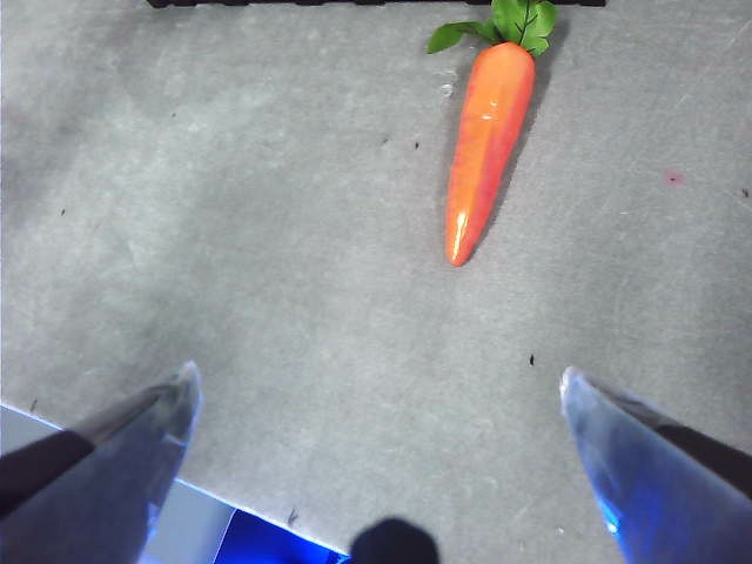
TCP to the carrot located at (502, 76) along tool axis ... 225 mm
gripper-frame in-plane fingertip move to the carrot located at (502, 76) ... 70 mm to the right, then 71 mm up
